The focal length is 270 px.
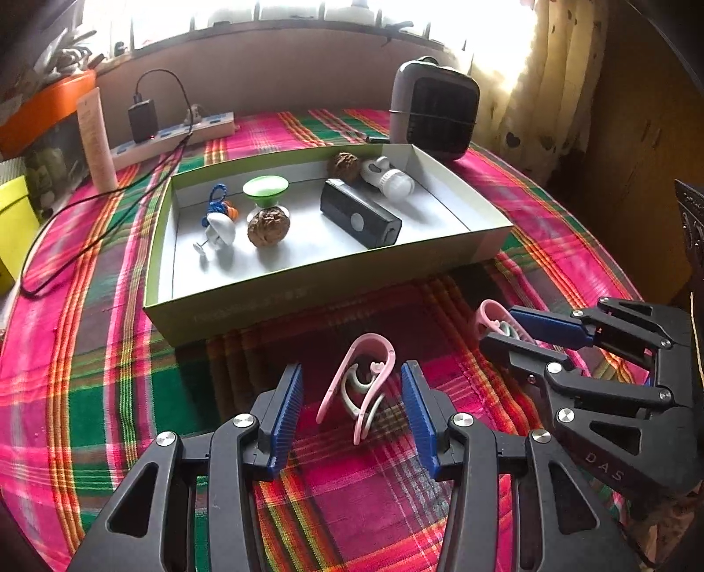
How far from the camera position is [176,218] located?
0.181 metres

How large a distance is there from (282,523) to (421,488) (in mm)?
63

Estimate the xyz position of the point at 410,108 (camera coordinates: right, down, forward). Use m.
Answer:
(0.068, -0.223, 0.255)

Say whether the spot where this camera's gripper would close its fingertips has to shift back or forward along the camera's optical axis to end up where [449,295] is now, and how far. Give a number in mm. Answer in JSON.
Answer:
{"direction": "forward", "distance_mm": 39}

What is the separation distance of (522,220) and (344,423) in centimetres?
28.4

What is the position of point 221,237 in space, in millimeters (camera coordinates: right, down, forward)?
(-85, -40, 158)

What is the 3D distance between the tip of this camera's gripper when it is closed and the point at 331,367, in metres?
0.010

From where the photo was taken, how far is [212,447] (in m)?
0.062

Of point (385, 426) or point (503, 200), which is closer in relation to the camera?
point (385, 426)

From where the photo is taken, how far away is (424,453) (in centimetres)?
7.3

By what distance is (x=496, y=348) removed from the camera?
0.130m

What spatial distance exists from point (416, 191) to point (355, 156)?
0.070 m

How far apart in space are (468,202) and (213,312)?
210mm

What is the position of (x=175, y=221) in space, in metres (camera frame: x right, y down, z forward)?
(-0.140, -0.061, 0.177)

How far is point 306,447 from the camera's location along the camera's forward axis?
10.6 cm

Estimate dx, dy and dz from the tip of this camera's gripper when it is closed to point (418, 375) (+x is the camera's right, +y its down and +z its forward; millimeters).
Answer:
(27, -4, -28)

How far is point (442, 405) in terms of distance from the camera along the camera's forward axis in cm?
8.5

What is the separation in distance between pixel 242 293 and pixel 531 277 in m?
0.217

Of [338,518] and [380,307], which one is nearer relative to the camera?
[338,518]

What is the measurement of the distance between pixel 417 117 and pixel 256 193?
225mm

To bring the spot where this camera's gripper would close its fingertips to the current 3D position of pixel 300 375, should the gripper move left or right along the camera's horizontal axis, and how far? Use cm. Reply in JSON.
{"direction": "left", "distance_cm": 2.1}

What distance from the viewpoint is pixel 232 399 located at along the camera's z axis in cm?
11.4

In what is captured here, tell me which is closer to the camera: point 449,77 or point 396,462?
point 396,462

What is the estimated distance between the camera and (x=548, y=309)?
0.575 feet

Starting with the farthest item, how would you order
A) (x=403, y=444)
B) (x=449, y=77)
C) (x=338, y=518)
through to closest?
1. (x=449, y=77)
2. (x=403, y=444)
3. (x=338, y=518)

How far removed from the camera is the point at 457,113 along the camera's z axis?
26.2cm

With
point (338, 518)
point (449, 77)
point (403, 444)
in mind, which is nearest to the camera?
point (338, 518)
